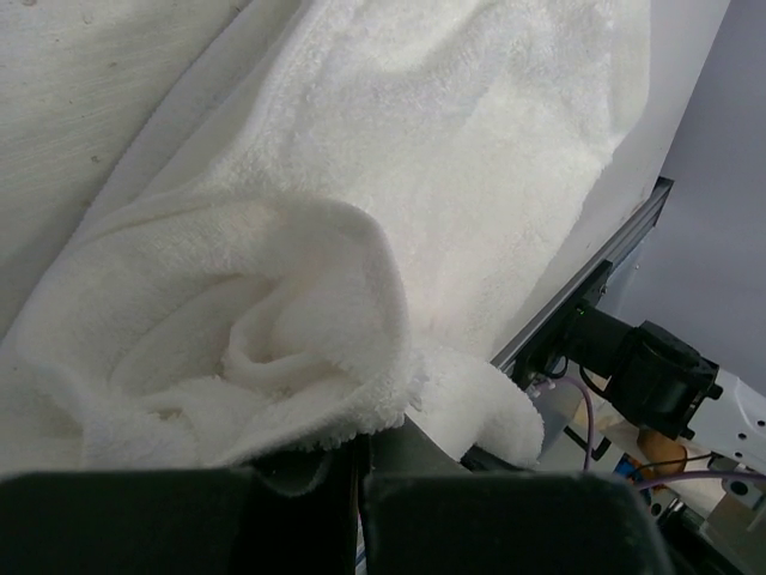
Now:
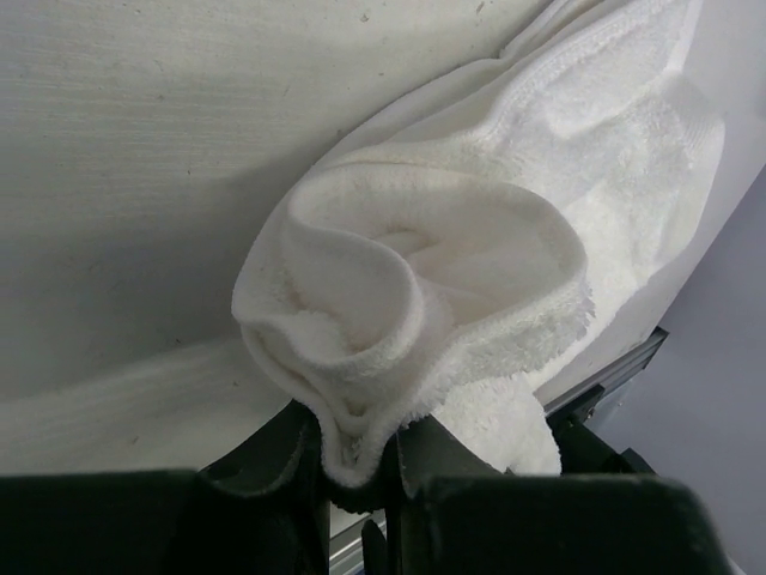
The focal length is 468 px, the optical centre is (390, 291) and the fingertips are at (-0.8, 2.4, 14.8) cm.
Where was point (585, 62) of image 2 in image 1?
out of view
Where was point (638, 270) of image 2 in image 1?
[596, 148]
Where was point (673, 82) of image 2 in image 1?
out of view
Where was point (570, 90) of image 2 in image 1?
[392, 8]
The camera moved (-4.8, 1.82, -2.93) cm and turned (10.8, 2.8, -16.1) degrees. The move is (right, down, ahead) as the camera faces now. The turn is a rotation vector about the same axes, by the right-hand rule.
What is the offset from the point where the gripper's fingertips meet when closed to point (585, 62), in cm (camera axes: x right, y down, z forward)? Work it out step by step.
In image 1: out of view, so can't triangulate
Depth by eye ≈ 16.0 cm
Right of the camera ≈ 6.8 cm
Down from the camera ≈ -7.9 cm
Offset = (right, down, depth) - fingertips = (6.8, -7.9, 16.0) - (-0.8, 2.4, 14.8) = (7.6, -10.3, 1.2) cm
Between the fingers? no
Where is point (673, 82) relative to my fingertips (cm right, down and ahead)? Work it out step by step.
In image 1: out of view, so can't triangulate
Depth by eye ≈ 19.8 cm
Right of the camera ≈ 12.1 cm
Down from the camera ≈ -9.0 cm
Offset = (right, down, depth) - fingertips = (12.1, -9.0, 19.8) - (-0.8, 2.4, 14.8) = (12.9, -11.4, 5.0) cm
Between the fingers? no
